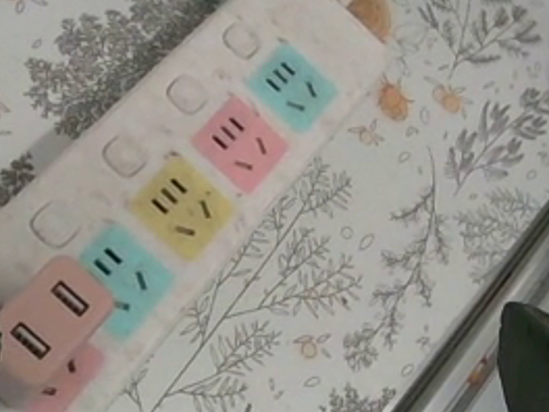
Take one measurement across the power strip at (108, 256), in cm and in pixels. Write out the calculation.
Actual size ≈ 7.5 cm
Opposite edges: (31, 186), (177, 319)
Size in the image = sqrt((177 - 31)^2 + (319 - 186)^2) = 197 px
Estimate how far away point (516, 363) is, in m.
0.14
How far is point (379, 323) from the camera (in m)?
0.38
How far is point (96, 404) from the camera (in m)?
0.29
